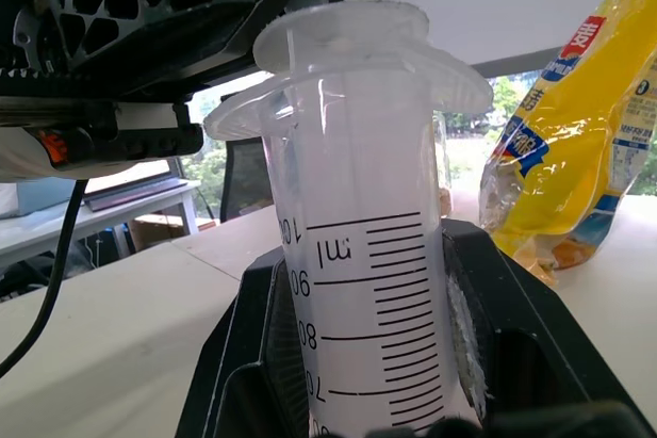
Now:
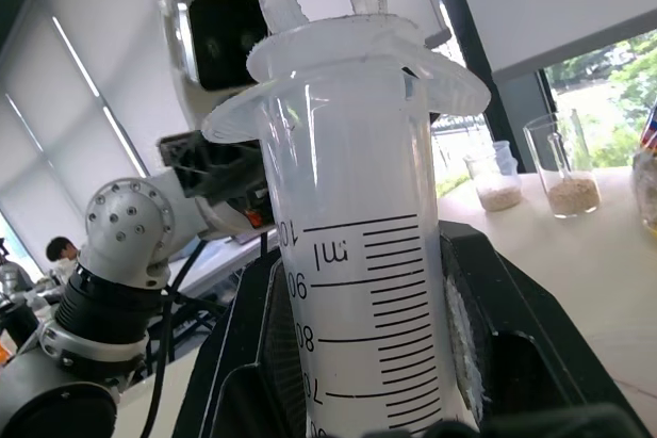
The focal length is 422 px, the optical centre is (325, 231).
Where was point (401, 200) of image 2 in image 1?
moved
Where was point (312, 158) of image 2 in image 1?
moved
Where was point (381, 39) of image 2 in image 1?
moved
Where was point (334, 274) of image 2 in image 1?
moved
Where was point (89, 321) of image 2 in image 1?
out of view
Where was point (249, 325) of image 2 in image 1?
on the gripper
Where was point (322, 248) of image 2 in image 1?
moved
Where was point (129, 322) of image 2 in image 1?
out of view
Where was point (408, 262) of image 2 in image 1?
moved
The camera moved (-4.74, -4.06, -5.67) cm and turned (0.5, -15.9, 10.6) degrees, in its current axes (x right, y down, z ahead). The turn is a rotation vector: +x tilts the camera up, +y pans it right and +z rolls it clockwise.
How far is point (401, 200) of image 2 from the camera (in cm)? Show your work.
In image 1: it moved, so can't triangulate
Depth by eye ≈ 7.6 cm
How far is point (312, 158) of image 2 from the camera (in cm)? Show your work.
In image 1: it moved, so can't triangulate
Depth by eye ≈ 7.8 cm
